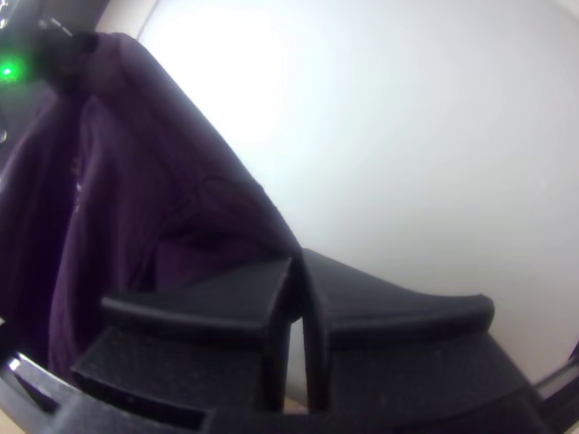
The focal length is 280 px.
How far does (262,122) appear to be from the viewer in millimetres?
600

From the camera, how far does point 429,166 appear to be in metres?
0.491

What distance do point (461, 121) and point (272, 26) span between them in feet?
1.638

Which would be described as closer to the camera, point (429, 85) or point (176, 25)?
point (429, 85)

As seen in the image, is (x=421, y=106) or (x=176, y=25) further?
(x=176, y=25)

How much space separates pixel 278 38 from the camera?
565mm

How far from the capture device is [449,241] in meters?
0.495

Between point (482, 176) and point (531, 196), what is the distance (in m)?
0.138

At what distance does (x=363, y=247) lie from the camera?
1.816ft

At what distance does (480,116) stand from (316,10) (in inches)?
17.70

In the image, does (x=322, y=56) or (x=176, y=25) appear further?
(x=176, y=25)

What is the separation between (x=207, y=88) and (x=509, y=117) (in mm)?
736

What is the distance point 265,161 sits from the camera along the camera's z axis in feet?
1.983

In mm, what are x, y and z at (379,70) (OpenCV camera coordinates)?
(189, -305, 499)

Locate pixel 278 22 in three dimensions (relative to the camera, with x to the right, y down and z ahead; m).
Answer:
(-0.031, -0.476, 0.556)

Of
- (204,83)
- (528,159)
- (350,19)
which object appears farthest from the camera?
(204,83)

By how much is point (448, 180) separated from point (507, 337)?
1.413 feet

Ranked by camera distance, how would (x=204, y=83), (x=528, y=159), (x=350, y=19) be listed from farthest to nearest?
(x=204, y=83) → (x=350, y=19) → (x=528, y=159)

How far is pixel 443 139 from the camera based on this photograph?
0.475 meters

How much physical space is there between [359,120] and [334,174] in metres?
0.124

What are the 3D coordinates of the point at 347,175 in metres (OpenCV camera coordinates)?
(0.118, -0.083, 0.545)

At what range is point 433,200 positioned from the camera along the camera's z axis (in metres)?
0.496

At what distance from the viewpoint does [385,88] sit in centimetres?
50.1
